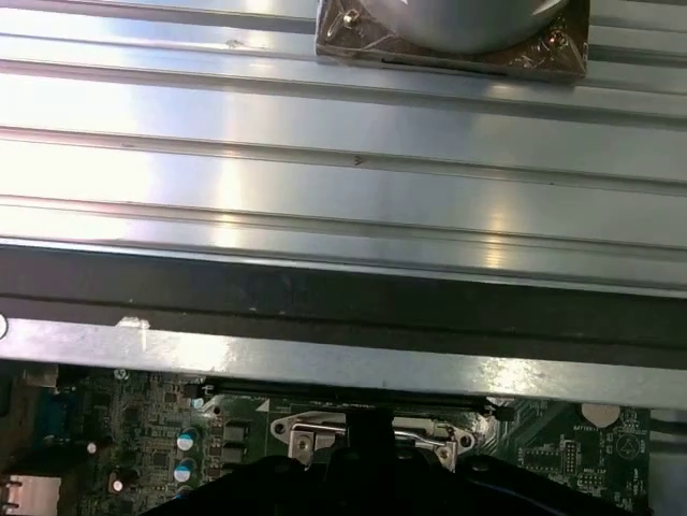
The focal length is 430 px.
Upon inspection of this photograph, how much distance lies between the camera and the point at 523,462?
21.4 cm

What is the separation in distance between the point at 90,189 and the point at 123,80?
0.221ft

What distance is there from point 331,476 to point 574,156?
0.238 m

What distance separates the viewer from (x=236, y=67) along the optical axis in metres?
0.251

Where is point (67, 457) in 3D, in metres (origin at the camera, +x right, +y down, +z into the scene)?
(-0.128, 0.091, 0.197)

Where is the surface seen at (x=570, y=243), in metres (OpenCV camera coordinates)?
(0.136, -0.011, 0.251)

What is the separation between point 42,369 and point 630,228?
321 millimetres

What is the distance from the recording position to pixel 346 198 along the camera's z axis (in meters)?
0.250

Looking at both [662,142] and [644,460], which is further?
[662,142]

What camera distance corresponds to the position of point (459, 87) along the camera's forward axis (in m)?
0.253

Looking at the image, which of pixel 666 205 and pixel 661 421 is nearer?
pixel 661 421

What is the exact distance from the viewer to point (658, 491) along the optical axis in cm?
22.8

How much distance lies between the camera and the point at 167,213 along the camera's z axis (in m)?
0.244

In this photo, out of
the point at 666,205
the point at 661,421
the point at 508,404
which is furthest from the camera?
the point at 666,205

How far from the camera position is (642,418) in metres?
0.217

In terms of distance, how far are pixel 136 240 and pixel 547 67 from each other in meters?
0.258

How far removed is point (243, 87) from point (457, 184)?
5.47 inches

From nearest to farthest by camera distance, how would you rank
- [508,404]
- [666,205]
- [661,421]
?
[508,404] < [661,421] < [666,205]

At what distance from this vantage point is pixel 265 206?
24.7cm

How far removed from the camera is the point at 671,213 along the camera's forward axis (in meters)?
0.254

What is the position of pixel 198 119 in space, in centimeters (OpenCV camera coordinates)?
(-8.3, -8.3, 24.8)

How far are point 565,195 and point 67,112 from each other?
0.975ft

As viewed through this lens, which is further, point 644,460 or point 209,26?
point 209,26
